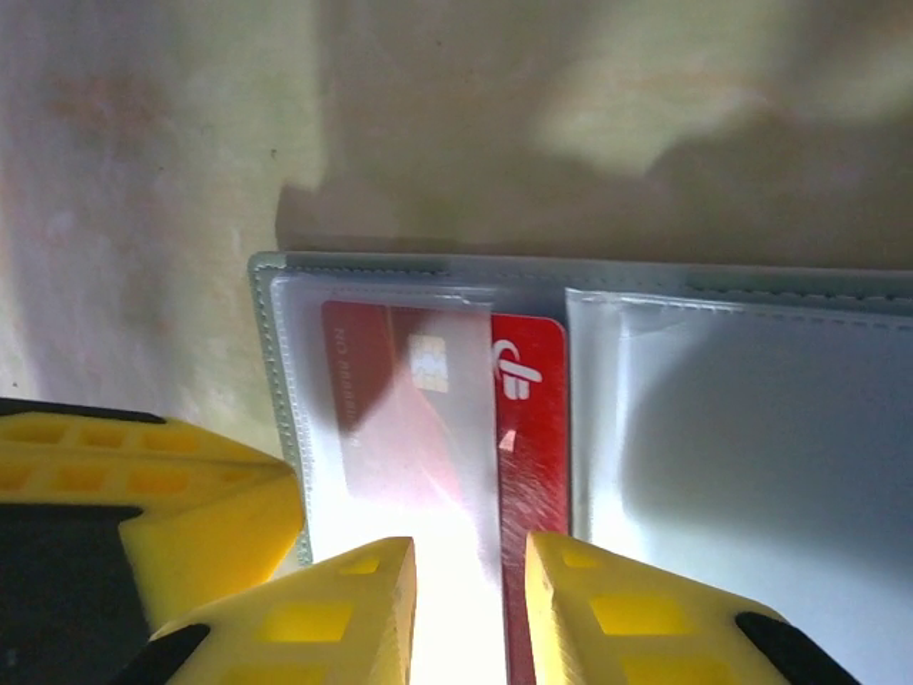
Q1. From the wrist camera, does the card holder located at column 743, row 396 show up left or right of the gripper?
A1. Right

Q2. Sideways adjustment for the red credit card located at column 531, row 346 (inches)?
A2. Right 0.4 inches

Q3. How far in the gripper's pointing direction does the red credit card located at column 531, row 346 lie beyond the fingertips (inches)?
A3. 0.5 inches

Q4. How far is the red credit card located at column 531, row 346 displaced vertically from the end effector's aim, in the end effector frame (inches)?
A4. Up 1.3 inches

